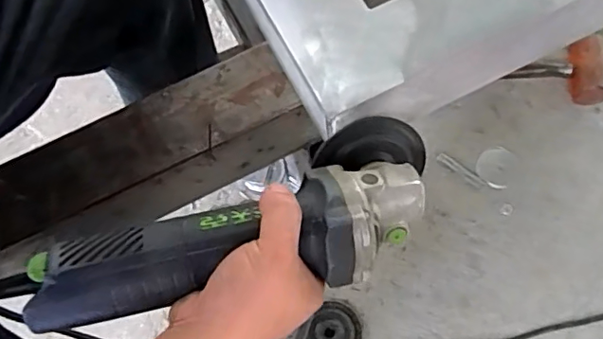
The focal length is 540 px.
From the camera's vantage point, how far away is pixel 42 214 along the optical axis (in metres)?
0.463

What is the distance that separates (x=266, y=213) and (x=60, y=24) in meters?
0.280

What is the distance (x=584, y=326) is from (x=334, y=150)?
0.590 m

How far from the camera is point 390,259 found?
0.841 metres

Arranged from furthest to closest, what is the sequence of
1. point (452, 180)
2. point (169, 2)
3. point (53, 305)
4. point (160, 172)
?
point (452, 180) → point (169, 2) → point (160, 172) → point (53, 305)

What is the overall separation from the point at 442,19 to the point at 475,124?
544 mm

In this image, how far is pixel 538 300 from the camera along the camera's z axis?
2.616ft

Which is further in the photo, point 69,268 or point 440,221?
point 440,221

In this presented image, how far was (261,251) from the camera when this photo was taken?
0.324 meters

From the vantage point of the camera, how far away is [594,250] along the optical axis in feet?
2.685

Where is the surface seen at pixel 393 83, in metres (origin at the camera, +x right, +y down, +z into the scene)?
(0.069, -0.063, 0.397)

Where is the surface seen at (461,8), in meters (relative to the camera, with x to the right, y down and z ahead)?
(0.124, -0.124, 0.415)

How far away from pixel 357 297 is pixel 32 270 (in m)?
0.569

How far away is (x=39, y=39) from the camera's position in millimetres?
475

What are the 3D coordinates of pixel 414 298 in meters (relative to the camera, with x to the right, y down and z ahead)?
(0.176, 0.201, 0.814)

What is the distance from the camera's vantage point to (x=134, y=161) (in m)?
0.474

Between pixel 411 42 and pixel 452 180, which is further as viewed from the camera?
pixel 452 180

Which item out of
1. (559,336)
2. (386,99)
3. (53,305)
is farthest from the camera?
(559,336)

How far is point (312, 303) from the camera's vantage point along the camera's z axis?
1.156 feet

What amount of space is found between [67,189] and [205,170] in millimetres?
117

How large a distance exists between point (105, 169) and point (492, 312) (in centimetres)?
60.4

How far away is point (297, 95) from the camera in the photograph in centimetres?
48.1

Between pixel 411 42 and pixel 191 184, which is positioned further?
pixel 191 184
